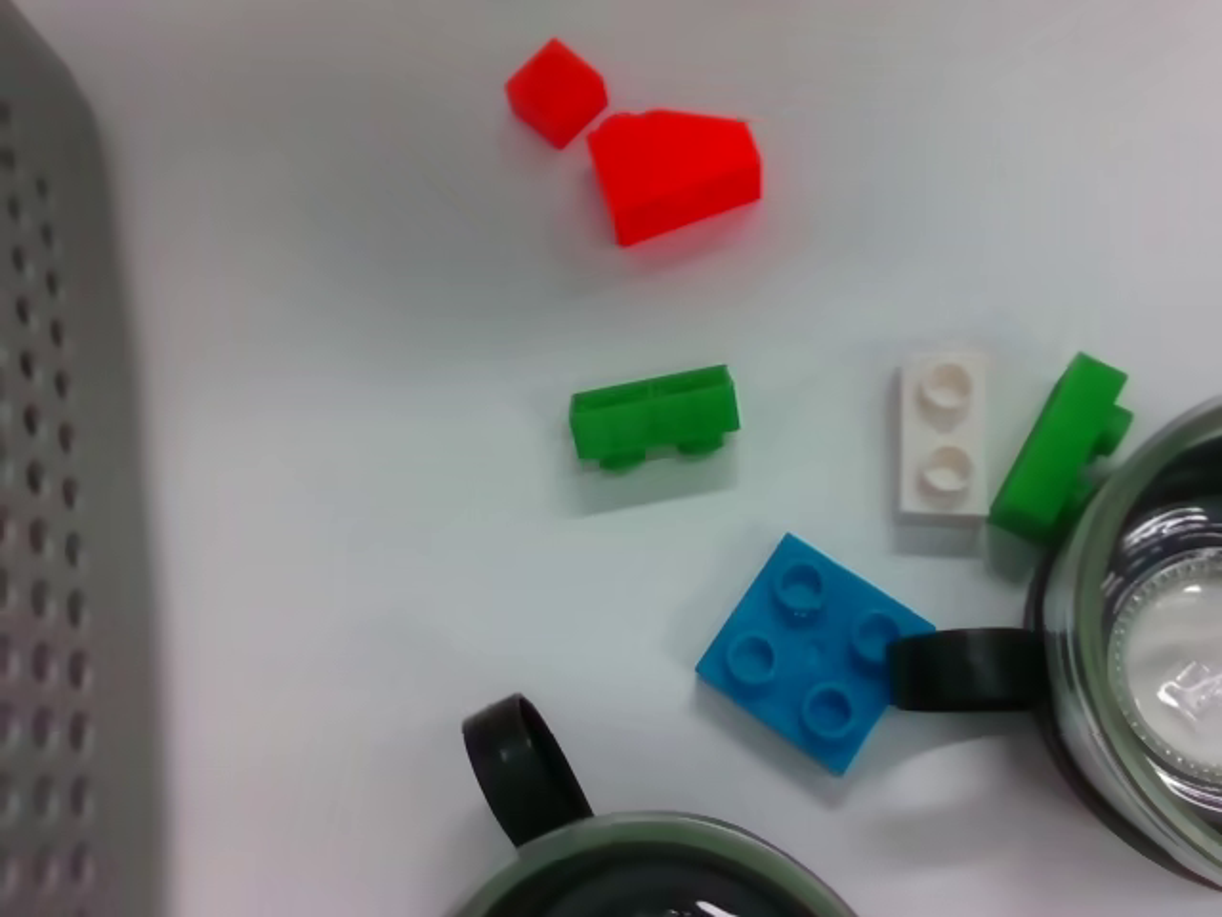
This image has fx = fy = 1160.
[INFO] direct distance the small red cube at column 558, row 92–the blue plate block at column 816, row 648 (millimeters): 129
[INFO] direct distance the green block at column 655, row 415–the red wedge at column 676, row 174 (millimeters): 51
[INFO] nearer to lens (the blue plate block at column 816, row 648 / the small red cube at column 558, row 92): blue plate block
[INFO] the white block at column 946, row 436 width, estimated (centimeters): 1.5
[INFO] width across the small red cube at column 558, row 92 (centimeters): 1.8
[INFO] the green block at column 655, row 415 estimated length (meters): 0.031
